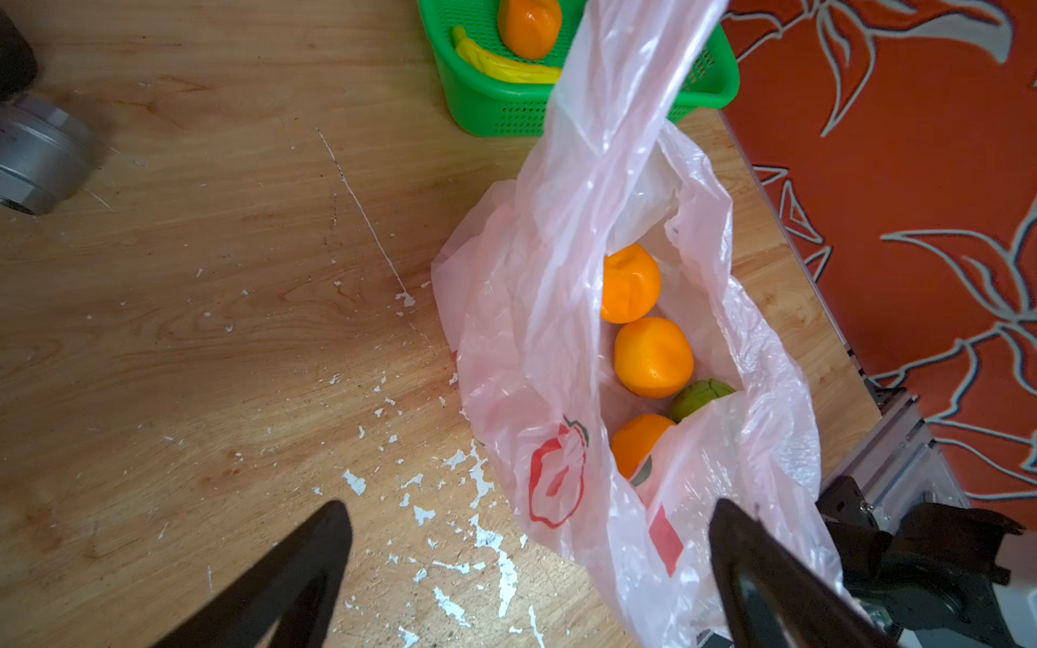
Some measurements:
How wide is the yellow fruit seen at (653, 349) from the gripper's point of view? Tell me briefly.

The yellow fruit seen at (653, 349): about 0.075m.

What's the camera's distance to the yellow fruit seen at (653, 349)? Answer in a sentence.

It's roughly 0.338m from the lens.

